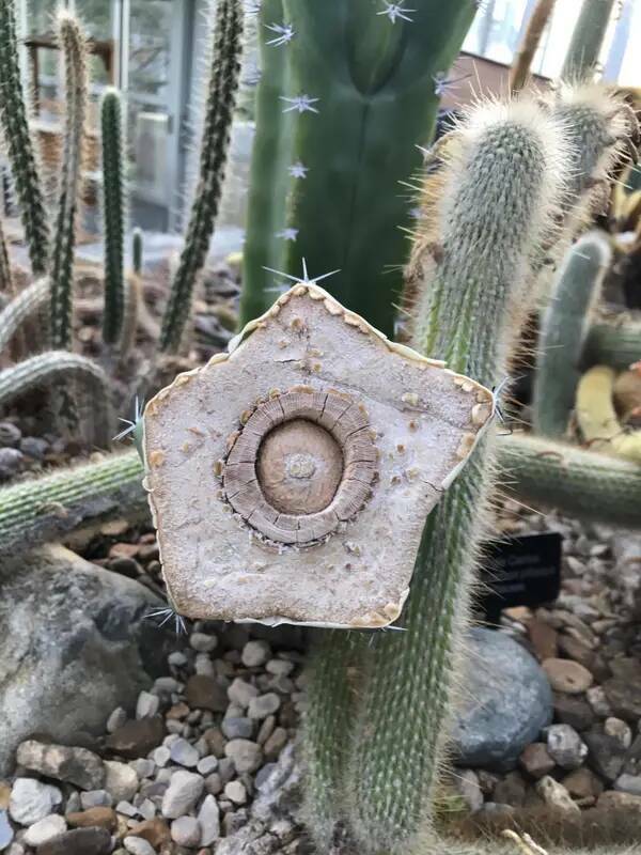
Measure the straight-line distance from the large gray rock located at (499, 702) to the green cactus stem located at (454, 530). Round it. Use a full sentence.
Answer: The 3D distance between the large gray rock located at (499, 702) and the green cactus stem located at (454, 530) comes to 13 centimetres.
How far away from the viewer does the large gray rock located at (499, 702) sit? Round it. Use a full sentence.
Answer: Seen from the camera, the large gray rock located at (499, 702) lies at a depth of 63 centimetres.
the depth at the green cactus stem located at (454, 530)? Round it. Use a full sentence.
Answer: From the lens, the green cactus stem located at (454, 530) is about 55 centimetres away.
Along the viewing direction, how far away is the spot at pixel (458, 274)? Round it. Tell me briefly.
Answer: The spot at pixel (458, 274) sits 56 centimetres from the camera.
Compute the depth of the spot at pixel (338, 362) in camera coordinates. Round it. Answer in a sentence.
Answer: The distance from the camera to the spot at pixel (338, 362) comes out to 51 centimetres.
